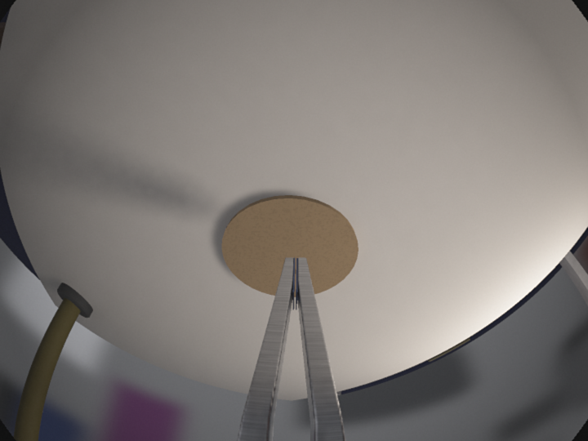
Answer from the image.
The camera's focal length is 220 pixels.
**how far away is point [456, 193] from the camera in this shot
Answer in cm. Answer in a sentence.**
Its depth is about 13.1 cm.

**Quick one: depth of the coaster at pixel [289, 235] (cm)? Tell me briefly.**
15.1 cm from the camera.

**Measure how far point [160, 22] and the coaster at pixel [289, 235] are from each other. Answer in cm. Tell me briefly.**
Around 16.1 cm, point to point.

